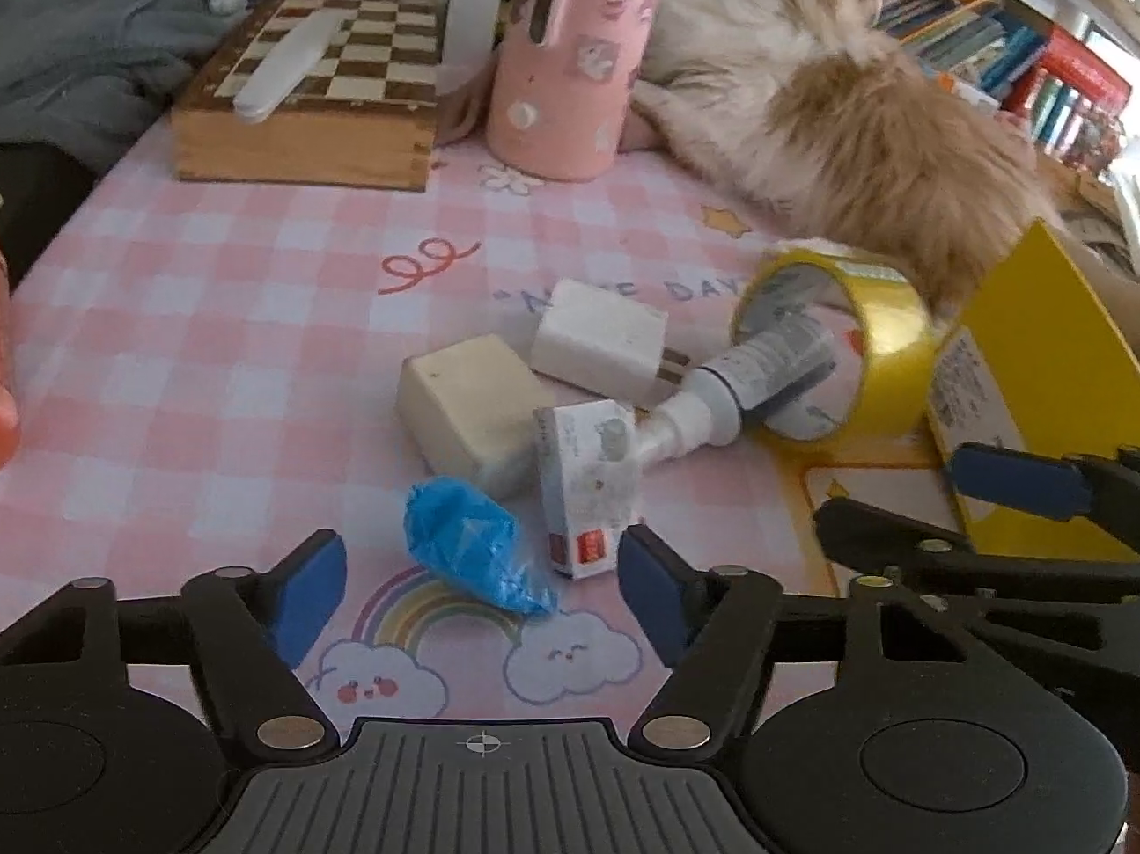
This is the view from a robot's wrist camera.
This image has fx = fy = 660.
With respect to the cat, where is the yellow cardboard box at (1048, 388) in depth from the camera: closer or farther?
=> closer
Which direction, right or left, gets the small carton at (588, 459) over to the cat?
=> right
Taking the cat as the reference, is the small carton at (588, 459) closer or farther from the camera's point of view?
=> closer
Seen in the photo, is the small carton at (588, 459) positioned left or right of the yellow cardboard box at (1048, 388)?
=> left
Direction in the image for moving the small carton at (588, 459) to the cat? Answer up or down.
=> up
Quick one: in the image, is the cat down or up from the yellow cardboard box at (1048, 388)?
=> up
